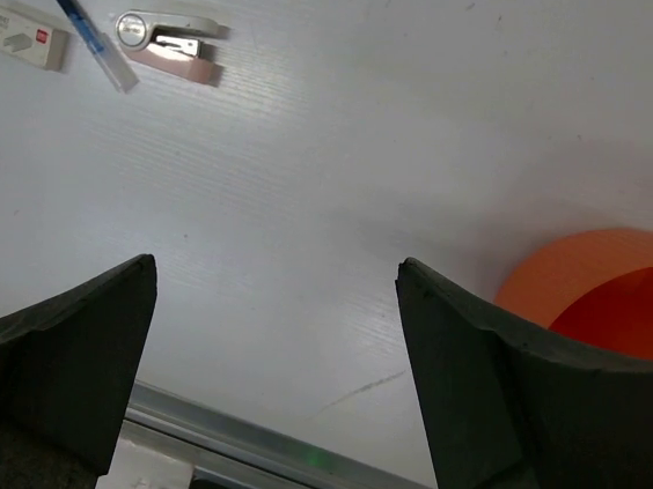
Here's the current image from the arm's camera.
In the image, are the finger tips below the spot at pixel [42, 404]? no
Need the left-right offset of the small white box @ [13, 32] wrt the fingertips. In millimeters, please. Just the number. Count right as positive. -196
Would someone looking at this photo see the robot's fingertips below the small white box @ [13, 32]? yes
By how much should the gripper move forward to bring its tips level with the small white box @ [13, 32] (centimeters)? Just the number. 22.2
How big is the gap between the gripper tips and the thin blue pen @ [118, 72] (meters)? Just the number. 0.248
